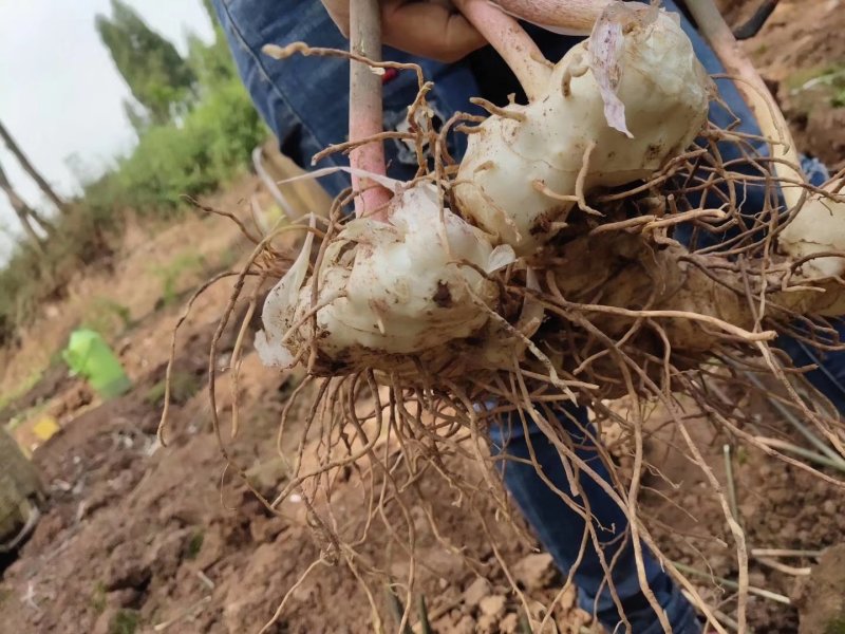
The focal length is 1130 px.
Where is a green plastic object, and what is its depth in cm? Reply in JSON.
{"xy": [96, 364], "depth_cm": 429.5}
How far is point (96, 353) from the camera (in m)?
4.301
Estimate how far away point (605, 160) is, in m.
1.580
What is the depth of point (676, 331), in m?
1.710
